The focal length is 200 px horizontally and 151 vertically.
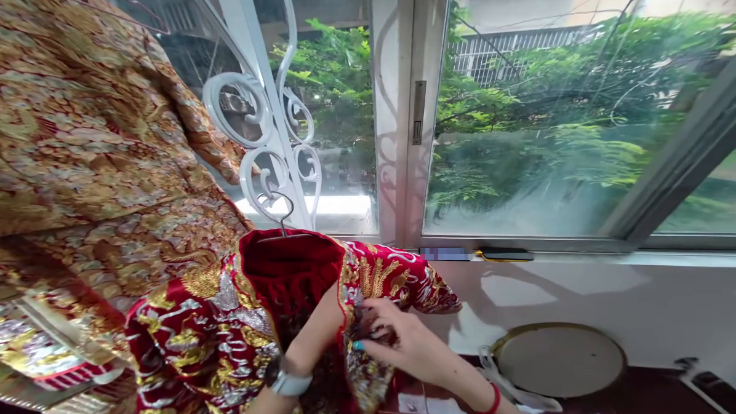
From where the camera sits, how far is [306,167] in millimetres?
384

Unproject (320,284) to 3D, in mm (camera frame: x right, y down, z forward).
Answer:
(-75, 164, 313)

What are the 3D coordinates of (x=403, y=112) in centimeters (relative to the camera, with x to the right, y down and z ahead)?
(8.9, -31.4, 49.5)

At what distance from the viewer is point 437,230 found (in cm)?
71.6

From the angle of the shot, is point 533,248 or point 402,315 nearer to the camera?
point 402,315

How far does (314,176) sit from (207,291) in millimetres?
290

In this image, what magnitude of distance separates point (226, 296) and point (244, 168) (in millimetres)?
220

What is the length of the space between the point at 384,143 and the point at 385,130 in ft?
0.14

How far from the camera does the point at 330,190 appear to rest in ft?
2.17

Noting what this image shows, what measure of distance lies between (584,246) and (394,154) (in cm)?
84.3

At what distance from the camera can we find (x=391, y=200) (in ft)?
2.13

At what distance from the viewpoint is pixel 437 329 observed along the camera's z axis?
3.334 feet

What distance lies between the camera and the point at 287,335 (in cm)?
30.6

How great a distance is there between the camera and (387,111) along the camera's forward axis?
0.50 metres

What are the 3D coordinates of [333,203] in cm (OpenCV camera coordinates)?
(-20.8, -2.9, 118.5)

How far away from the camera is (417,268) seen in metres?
0.36

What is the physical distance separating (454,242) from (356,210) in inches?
23.73

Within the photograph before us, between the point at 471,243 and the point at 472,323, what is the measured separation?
598 millimetres

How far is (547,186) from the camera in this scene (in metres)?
0.62
